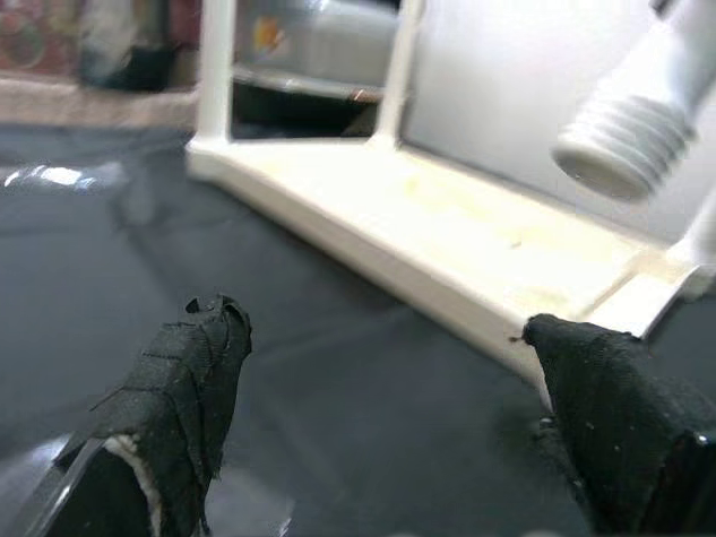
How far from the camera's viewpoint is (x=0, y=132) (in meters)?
0.55

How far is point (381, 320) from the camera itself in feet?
1.10

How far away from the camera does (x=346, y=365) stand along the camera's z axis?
28.2 centimetres

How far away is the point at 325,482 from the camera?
0.672 feet

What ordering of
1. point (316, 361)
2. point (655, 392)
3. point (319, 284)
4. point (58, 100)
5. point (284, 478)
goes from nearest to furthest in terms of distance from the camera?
point (655, 392)
point (284, 478)
point (316, 361)
point (319, 284)
point (58, 100)

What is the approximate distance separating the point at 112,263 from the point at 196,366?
30.4 cm

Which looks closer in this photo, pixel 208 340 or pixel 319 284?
pixel 208 340

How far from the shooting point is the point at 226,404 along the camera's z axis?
3.35 inches

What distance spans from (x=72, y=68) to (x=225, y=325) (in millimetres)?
1059

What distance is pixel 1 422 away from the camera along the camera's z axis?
202mm

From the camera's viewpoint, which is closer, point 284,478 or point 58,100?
point 284,478

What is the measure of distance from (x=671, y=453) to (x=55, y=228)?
0.42 m

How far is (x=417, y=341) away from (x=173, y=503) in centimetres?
26.4

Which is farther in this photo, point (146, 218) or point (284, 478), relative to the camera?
point (146, 218)

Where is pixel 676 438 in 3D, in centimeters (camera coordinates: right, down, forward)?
(4.2, 2.3, 6.0)

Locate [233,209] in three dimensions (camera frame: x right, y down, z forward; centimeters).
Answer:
(-12.6, -6.0, 46.6)

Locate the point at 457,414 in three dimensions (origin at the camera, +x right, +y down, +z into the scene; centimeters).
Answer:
(5.6, 8.2, 25.8)

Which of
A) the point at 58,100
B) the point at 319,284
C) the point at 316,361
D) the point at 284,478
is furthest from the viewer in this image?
the point at 58,100

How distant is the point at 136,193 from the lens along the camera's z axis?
1.493ft

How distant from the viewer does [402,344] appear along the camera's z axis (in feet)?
1.03

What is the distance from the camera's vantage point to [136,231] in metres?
0.39

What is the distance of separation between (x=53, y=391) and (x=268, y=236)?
232 mm
